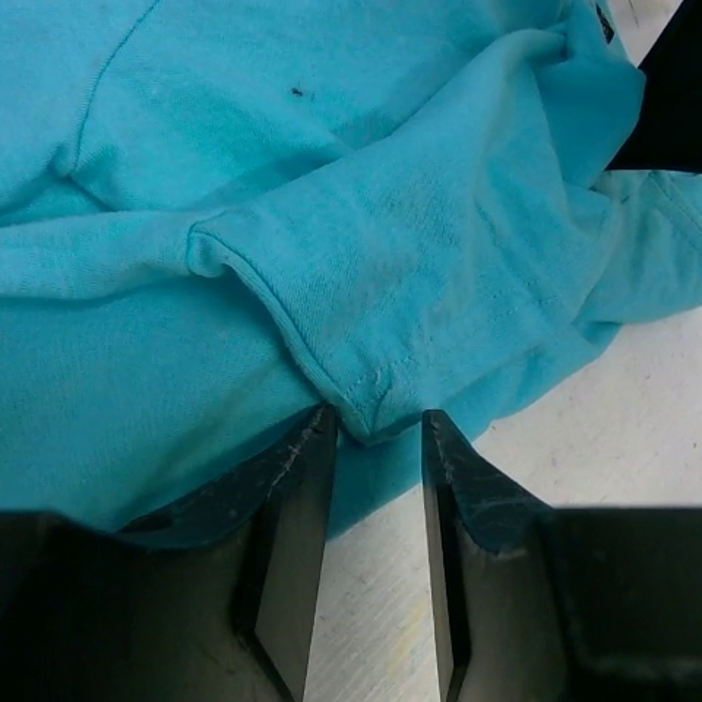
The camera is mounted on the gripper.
The teal cloth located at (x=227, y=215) — how far ahead of the fingertips along the approach axis? Measure in millimetres. Just the number. Answer: 19
right of the claw: the teal cloth? Write 1 for yes and 0 for no. Answer: 0
